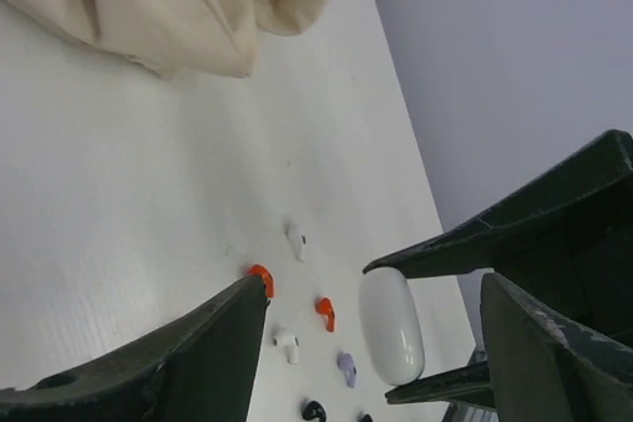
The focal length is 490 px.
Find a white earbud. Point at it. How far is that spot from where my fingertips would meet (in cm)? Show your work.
Where the fingertips would meet: pixel (369, 279), depth ~ 14.9 cm
White earbud: pixel (285, 339), depth ~ 37.5 cm
Forward = object depth - fingertip depth = 37.5 - 14.9 = 22.6 cm
Right of the fingertips ~ -6.8 cm
Down from the fingertips ~ 7.5 cm
Straight-line distance = sqrt(forward**2 + right**2 + down**2) = sqrt(22.6**2 + (-6.8)**2 + 7.5**2) = 24.8 cm
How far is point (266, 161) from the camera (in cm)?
41.4
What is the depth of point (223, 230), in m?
0.35
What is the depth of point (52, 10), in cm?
22.8
